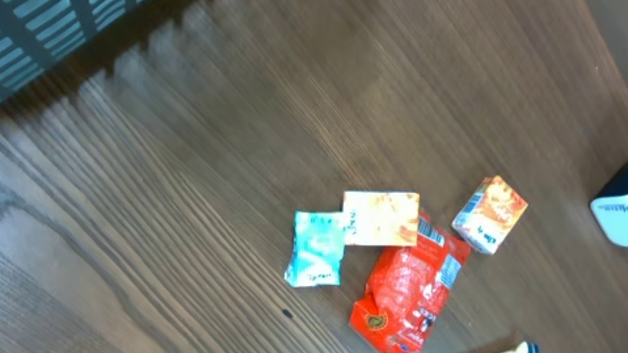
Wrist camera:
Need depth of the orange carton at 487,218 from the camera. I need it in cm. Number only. 46.6
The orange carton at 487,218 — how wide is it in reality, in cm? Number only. 7.6
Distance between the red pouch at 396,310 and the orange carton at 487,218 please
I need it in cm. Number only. 14.7
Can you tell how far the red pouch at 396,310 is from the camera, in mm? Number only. 431
